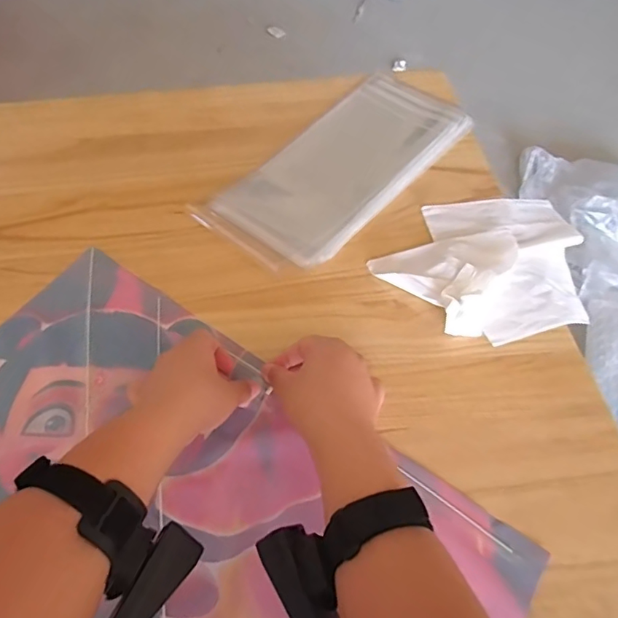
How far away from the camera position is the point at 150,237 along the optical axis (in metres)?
0.57

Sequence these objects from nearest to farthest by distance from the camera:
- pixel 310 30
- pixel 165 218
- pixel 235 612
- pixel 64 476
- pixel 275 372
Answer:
pixel 64 476 → pixel 235 612 → pixel 275 372 → pixel 165 218 → pixel 310 30

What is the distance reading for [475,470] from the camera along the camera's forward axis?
0.46 m

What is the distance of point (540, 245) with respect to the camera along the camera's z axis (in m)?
0.60

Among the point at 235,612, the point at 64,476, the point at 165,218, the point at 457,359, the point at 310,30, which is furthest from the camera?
the point at 310,30

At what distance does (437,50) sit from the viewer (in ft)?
5.58

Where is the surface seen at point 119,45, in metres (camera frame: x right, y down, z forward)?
(-0.612, -0.847, 1.559)

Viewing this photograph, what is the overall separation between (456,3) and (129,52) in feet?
3.62

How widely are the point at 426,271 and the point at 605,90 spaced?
1.42 m

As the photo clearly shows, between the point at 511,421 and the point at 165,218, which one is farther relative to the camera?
the point at 165,218

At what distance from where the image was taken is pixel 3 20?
4.984 ft

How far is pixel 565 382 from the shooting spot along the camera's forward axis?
51.7 cm

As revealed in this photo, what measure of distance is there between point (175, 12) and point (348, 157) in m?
1.43

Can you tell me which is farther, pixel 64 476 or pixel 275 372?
pixel 275 372

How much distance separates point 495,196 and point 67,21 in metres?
1.59

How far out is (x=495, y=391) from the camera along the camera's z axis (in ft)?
1.66

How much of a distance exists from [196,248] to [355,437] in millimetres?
305

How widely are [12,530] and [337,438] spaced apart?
205 millimetres

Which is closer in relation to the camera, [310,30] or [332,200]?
[332,200]

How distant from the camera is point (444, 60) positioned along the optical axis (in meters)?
1.70

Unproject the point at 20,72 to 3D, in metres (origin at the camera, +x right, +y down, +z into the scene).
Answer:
(-0.859, -0.703, 1.405)

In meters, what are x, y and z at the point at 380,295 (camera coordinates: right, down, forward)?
(0.072, -0.014, 0.551)

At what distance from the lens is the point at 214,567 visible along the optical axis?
0.40 meters
